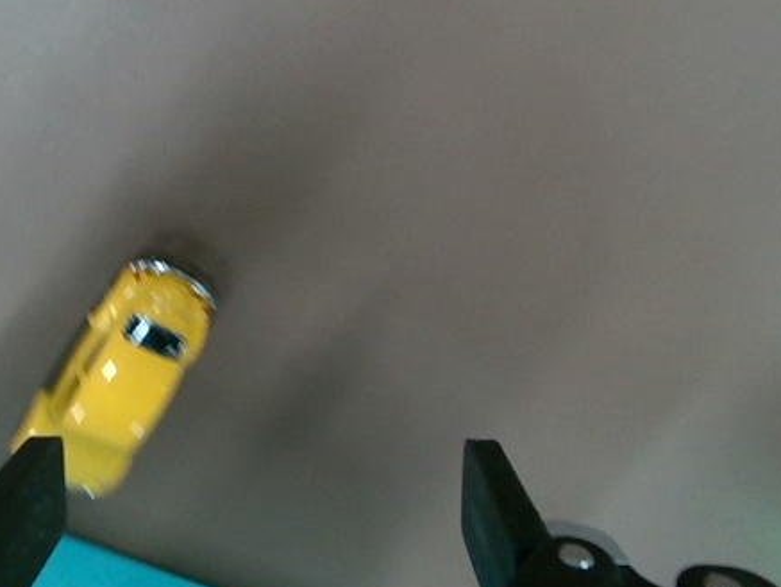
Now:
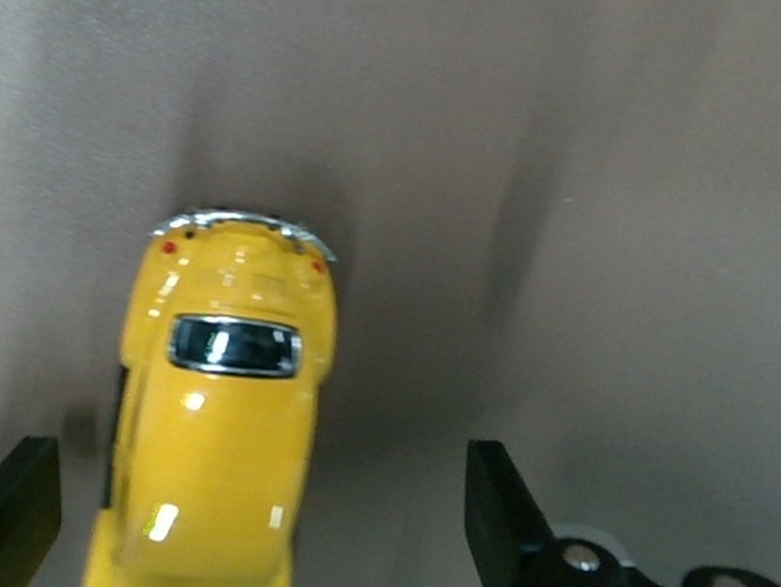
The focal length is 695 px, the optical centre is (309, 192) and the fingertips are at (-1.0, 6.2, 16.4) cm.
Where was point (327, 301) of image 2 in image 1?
[204, 328]
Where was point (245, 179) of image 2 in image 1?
[184, 250]
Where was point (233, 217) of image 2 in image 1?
[173, 271]
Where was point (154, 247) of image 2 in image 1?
[128, 274]
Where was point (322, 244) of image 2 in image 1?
[211, 299]
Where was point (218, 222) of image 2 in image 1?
[166, 272]
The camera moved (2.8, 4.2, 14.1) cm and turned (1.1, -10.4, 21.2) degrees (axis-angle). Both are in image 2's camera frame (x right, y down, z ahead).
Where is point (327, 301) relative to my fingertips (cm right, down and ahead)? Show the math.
Match in image 1: (204, 328)
Lens distortion: small
With the camera's turn undone = (204, 328) rotated by (-1.1, 10.4, -21.2) degrees = (387, 347)
Disparity in x = 387 - 327 = 60 px
Pixels from centre = 387 - 309 = 78 px
Depth = (focal length * move right - pixels from centre * move ahead) / disparity = (695 * 2.8 - 78 * 14.1) / 60 = (1946 - 1099.8) / 60 = 846.2 / 60 = 14.1 cm
Right of the camera = (x - centre x) * depth / focal length = (327 - 309) * 14.1 / 695 = 0.4 cm
Down from the camera = (y - centre y) * depth / focal length = (301 - 192) * 14.1 / 695 = 2.2 cm
Offset = (right, down, depth) - fingertips = (0.4, 2.2, 14.1) - (-1.0, 6.2, 16.4) = (1.4, -4.0, -2.3) cm
Between the fingers? no
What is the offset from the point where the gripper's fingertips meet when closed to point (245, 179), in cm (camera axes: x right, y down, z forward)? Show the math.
Match in image 1: (184, 250)
Lens distortion: small
With the camera's turn undone = (184, 250) rotated by (-1.1, 10.4, -21.2) degrees = (340, 280)
Disparity in y = 280 - 179 = 101 px
Pixels from centre = 280 - 192 = 88 px
Depth = (focal length * move down - pixels from centre * move ahead) / disparity = (695 * 4.2 - 88 * 14.1) / 101 = (2919 - 1240.8) / 101 = 1678.2 / 101 = 16.6 cm
Right of the camera = (x - centre x) * depth / focal length = (245 - 309) * 16.6 / 695 = -1.5 cm
Down from the camera = (y - centre y) * depth / focal length = (179 - 192) * 16.6 / 695 = -0.3 cm
Offset = (right, down, depth) - fingertips = (-1.5, -0.3, 16.6) - (-1.0, 6.2, 16.4) = (-0.5, -6.5, 0.2) cm
Between the fingers? no
